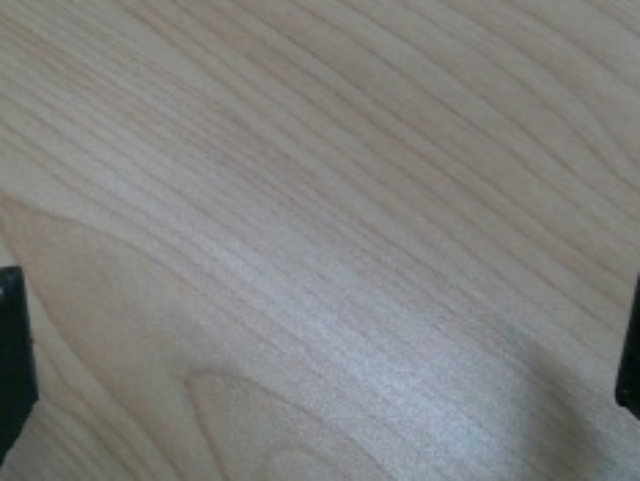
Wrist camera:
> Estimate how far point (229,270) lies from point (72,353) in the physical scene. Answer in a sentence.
The Euclidean distance from point (72,353) to point (229,270) measures 3.4 centimetres.
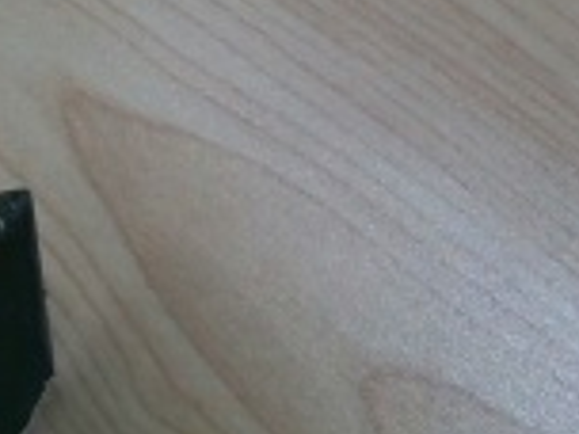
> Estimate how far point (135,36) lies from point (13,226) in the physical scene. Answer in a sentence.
The Euclidean distance from point (13,226) to point (135,36) measures 5.0 centimetres.
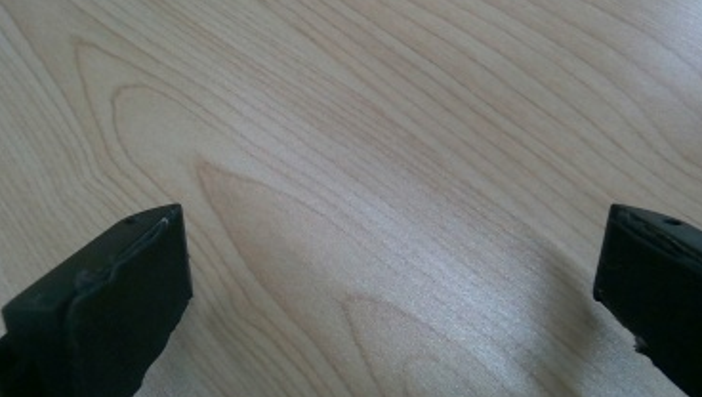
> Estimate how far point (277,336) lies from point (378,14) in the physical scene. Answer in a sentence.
The Euclidean distance from point (378,14) to point (277,336) measures 11.1 centimetres.
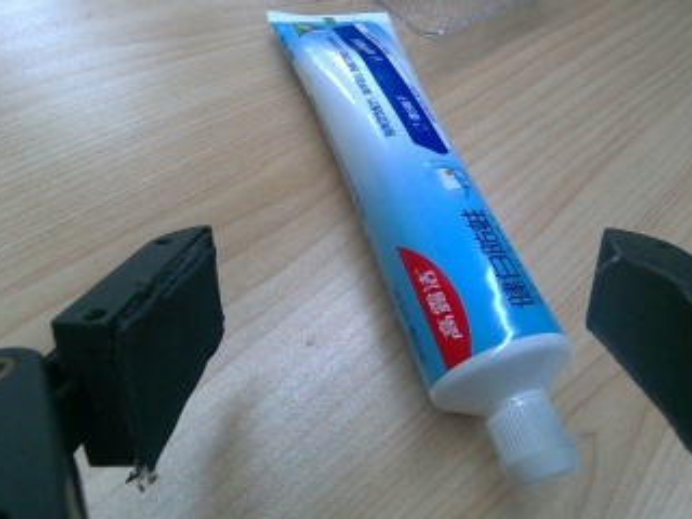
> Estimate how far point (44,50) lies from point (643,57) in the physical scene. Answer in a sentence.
The Euclidean distance from point (643,57) to point (44,50) measures 29.7 centimetres.
